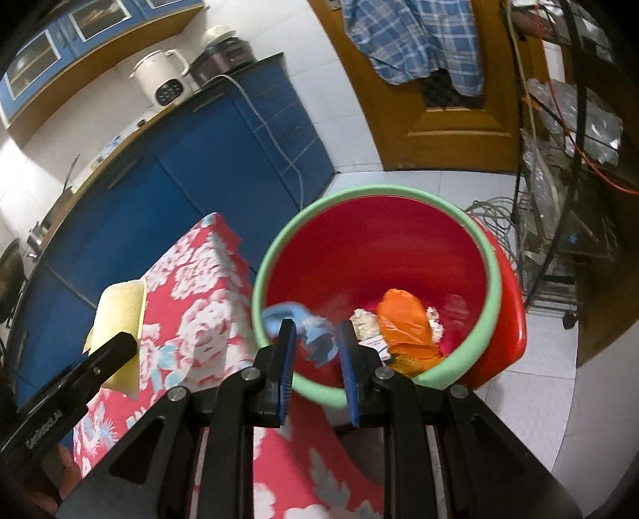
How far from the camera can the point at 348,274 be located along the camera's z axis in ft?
1.238

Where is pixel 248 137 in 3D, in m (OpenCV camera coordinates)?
(-0.274, -0.507, 0.855)

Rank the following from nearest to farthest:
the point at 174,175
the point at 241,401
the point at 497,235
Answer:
the point at 241,401
the point at 174,175
the point at 497,235

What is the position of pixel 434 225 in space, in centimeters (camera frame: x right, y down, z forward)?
(13.9, -4.7, 26.7)

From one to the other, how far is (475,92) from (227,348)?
1.054 metres

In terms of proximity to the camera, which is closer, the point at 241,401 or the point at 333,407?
the point at 241,401

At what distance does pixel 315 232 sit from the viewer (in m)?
0.314

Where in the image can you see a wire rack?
[559, 200]

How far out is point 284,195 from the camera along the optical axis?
3.520 ft

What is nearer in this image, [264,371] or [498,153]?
[264,371]

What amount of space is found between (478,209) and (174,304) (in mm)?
1028

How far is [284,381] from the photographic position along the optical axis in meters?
0.080

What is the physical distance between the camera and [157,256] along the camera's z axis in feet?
2.151

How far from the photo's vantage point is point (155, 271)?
396mm

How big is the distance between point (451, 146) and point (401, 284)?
894 millimetres

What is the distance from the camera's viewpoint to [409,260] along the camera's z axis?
34.7 centimetres

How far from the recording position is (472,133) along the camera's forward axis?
793mm

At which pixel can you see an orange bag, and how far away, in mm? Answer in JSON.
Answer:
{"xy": [403, 323], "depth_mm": 352}

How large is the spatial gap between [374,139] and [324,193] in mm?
401
